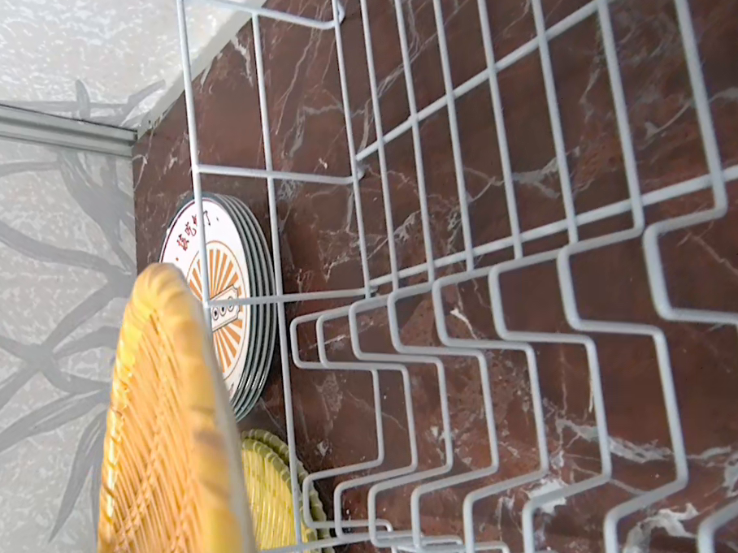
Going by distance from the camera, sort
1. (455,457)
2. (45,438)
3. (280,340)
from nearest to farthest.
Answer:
(455,457), (280,340), (45,438)

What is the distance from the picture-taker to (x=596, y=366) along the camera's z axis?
0.278 metres

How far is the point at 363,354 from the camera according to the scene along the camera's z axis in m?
0.382

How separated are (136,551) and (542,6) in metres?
0.299

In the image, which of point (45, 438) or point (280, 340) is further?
point (45, 438)

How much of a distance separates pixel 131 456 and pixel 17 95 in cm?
63.9

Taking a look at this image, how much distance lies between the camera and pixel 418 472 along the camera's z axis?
0.345 meters

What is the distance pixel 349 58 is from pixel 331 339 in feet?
0.619

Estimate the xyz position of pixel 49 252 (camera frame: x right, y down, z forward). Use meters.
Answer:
(-0.433, -0.033, 0.680)

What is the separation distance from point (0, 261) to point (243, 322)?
1.367 ft

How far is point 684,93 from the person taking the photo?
0.263 meters

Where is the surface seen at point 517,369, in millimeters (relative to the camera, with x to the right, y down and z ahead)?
(74, 47, 306)

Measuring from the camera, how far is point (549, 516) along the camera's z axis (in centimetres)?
28.9

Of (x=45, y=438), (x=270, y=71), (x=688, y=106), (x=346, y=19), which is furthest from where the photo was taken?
(x=45, y=438)

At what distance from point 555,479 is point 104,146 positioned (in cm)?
69.1

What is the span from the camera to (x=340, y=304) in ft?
1.327

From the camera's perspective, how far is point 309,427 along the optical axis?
16.64 inches

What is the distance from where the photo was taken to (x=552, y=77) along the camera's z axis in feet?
0.988

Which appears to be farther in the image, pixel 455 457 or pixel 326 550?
pixel 326 550

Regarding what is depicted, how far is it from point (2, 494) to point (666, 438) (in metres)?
0.700

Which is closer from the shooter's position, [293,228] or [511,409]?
[511,409]

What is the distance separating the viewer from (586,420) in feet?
0.919

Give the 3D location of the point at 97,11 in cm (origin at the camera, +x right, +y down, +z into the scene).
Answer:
(-27.0, -24.6, 52.2)
